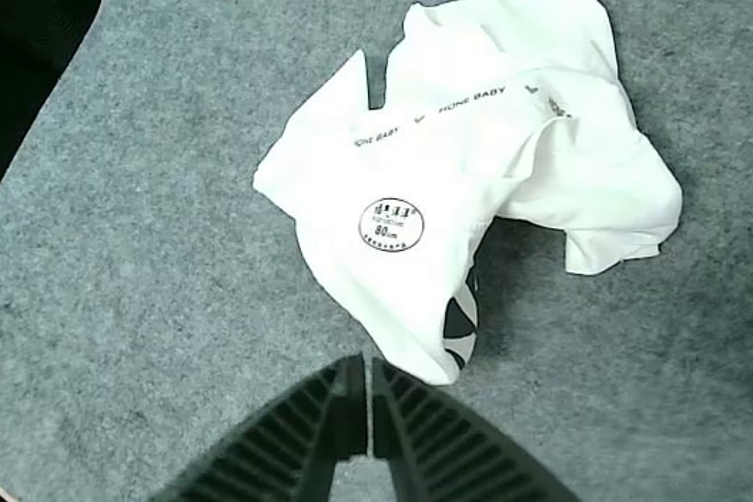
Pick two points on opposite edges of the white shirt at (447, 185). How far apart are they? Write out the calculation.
Real span ~ 17.0 cm
Endpoints: (311, 271), (619, 77)
Apparent span = sqrt((619 - 311)**2 + (271 - 77)**2) = 364 px
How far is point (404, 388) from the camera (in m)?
0.125
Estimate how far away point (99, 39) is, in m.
0.398
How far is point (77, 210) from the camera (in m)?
0.380
